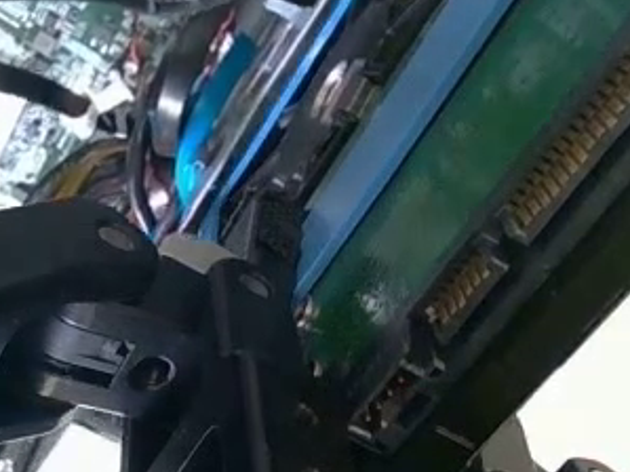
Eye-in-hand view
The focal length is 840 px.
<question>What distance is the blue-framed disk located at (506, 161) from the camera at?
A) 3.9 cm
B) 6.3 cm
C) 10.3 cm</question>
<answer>C) 10.3 cm</answer>
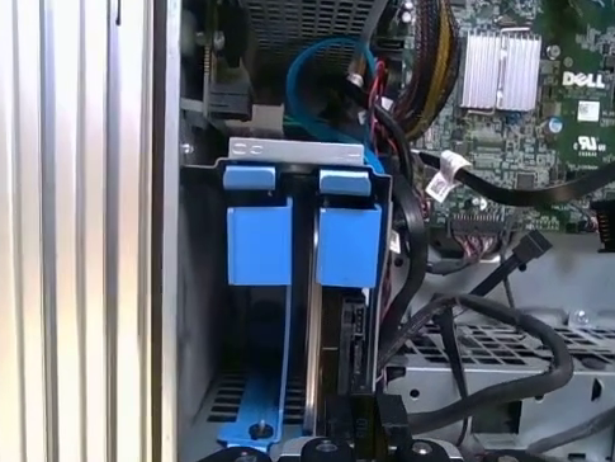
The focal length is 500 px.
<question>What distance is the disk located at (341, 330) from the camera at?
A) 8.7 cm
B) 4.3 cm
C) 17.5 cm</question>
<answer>C) 17.5 cm</answer>
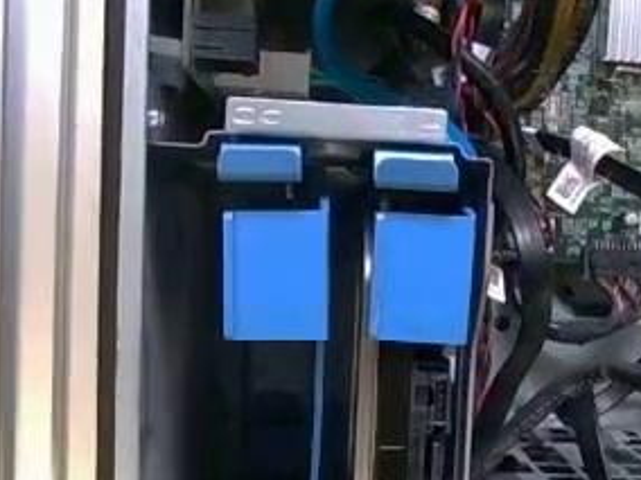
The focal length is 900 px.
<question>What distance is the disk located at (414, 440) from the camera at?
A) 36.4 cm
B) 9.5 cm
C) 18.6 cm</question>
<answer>C) 18.6 cm</answer>
